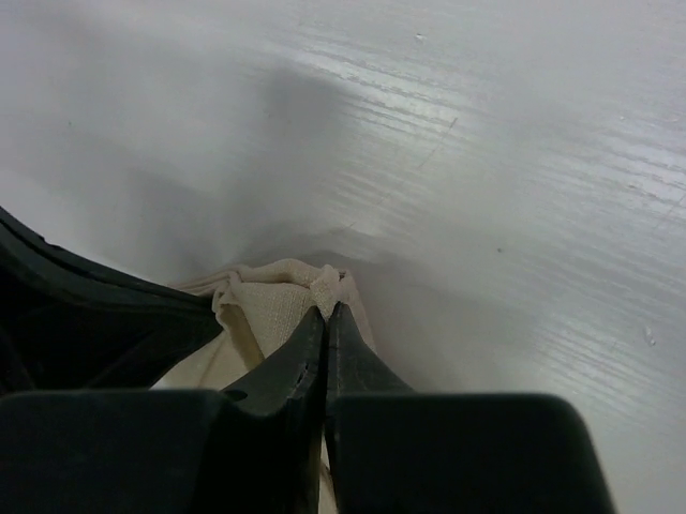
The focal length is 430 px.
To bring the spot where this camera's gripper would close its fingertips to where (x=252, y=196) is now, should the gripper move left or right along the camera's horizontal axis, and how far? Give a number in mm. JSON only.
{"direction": "left", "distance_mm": 38}

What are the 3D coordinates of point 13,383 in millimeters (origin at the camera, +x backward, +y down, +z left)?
(-119, 35, 94)

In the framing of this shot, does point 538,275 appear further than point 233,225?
No

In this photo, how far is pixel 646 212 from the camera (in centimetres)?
14.1

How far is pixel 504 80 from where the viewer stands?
146mm

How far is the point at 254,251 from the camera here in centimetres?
20.3

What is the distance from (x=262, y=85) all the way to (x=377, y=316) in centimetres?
11.1

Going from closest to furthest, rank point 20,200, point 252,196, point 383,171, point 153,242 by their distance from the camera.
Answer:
point 383,171 → point 252,196 → point 153,242 → point 20,200

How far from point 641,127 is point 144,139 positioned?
0.690 feet

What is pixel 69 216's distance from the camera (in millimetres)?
244

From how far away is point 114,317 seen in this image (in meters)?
0.148

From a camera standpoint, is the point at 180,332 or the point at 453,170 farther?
the point at 180,332

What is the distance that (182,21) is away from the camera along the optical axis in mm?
185

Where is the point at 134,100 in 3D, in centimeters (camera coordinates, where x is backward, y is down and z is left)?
(-20.5, -7.8, 10.3)

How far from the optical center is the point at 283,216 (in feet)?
0.631

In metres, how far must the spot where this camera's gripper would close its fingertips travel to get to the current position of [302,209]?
0.058

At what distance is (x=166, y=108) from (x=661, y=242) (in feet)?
0.693

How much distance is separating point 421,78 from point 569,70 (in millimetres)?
49

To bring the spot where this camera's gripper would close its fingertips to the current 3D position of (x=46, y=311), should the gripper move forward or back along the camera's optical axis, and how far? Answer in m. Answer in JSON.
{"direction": "back", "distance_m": 0.024}

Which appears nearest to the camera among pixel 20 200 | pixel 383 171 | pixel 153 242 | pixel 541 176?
pixel 541 176

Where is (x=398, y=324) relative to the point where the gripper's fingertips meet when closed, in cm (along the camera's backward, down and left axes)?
(-3.7, 0.9, -2.8)

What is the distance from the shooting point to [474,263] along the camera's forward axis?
16.7 centimetres

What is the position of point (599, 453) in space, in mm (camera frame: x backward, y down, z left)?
(-168, 78, -102)

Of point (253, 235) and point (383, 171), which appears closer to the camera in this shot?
point (383, 171)

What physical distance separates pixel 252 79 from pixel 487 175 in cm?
10.5

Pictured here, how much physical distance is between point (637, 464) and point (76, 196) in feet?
0.985

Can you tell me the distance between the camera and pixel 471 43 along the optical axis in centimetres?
14.7
